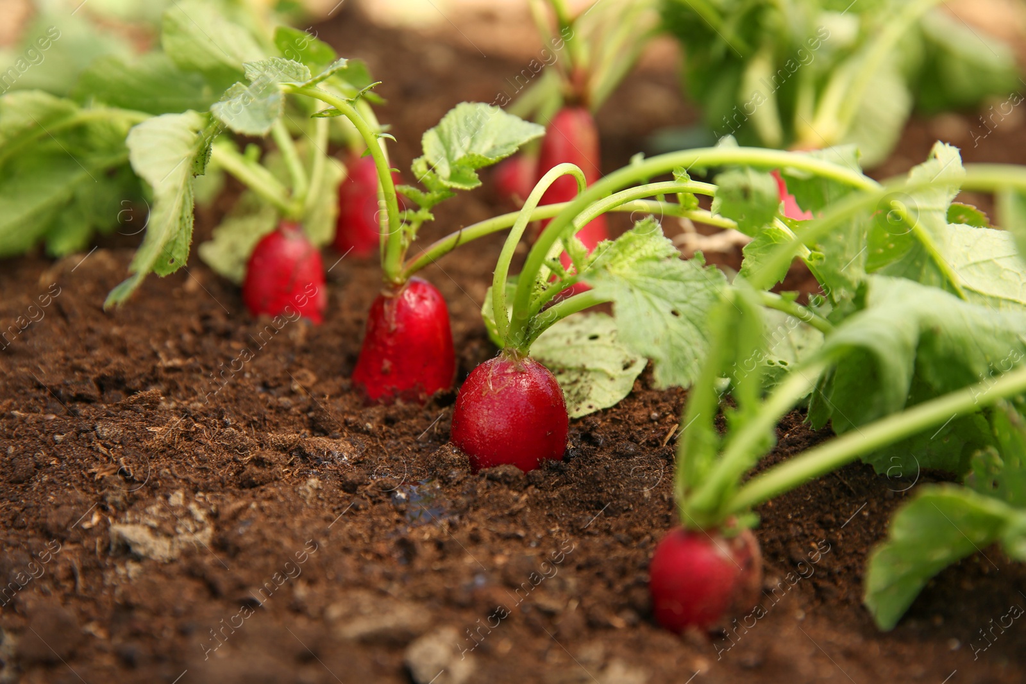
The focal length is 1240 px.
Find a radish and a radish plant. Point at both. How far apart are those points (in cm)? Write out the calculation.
Radish: at (579, 152), depth ≈ 41.9 cm
Radish plant: at (612, 278), depth ≈ 26.6 cm
Difference in the image plane ≈ 5.1 cm
Depth difference = 41.9 − 26.6 = 15.3 cm
Distance = √(difference in the image plane² + depth difference²) = √(5.1² + 15.3²) = 16.1 cm
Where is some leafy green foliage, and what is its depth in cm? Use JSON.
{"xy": [172, 194], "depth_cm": 27.2}
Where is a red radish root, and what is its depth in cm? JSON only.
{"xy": [406, 345], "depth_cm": 31.9}
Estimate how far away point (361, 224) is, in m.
0.408
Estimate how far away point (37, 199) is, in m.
0.378
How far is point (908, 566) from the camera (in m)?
0.244
